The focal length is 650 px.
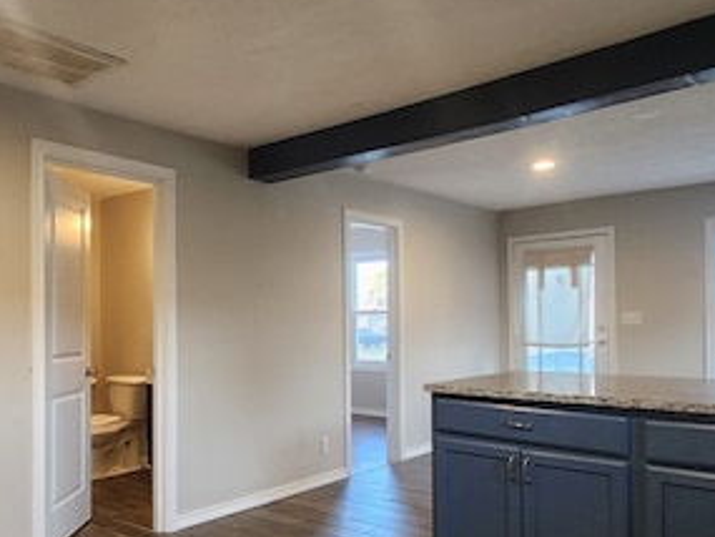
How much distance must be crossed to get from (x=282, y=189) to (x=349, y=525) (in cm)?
230

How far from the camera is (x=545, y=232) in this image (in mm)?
7133

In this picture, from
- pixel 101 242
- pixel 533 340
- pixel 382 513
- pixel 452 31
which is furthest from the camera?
pixel 533 340

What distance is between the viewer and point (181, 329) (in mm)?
3826

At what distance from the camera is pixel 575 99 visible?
3.08 m

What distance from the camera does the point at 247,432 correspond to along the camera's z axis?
4.23m

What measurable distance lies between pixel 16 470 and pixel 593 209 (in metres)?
5.78

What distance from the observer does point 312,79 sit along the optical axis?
3.19m

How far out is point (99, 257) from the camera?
233 inches

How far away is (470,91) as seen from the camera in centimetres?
341

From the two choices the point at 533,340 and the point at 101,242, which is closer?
the point at 101,242

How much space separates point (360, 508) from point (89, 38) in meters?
3.20

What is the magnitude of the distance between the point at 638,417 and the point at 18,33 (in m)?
2.73

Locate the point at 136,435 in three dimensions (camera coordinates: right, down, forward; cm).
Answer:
(-199, 150, 548)

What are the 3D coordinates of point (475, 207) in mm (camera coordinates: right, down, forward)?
(1141, -587, 6991)

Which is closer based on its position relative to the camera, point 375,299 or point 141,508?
point 141,508

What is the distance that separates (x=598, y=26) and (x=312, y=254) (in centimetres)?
256

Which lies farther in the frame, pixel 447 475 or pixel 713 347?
pixel 713 347

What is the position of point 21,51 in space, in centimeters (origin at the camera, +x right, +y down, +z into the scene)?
(-142, -90, 264)

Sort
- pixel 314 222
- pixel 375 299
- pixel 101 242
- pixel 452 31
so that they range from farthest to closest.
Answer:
pixel 375 299 > pixel 101 242 > pixel 314 222 > pixel 452 31

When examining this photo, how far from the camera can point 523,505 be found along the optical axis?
2624 millimetres

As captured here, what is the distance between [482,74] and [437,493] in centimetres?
194

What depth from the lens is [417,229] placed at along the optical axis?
6078mm
